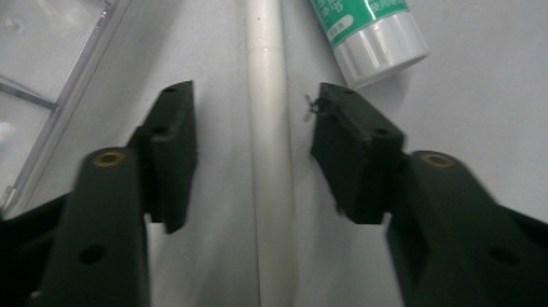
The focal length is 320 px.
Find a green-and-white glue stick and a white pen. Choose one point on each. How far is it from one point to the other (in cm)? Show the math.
Green-and-white glue stick: pixel (358, 12), depth ~ 9.2 cm
White pen: pixel (269, 109), depth ~ 10.2 cm
Difference across the image ~ 3.7 cm
Depth difference = 10.2 - 9.2 = 1.0 cm
Total distance = sqrt(difference across the image**2 + depth difference**2) = sqrt(3.7**2 + 1.0**2) = 3.8 cm
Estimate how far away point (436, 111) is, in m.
0.113
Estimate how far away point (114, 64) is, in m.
0.113
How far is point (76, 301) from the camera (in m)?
0.042
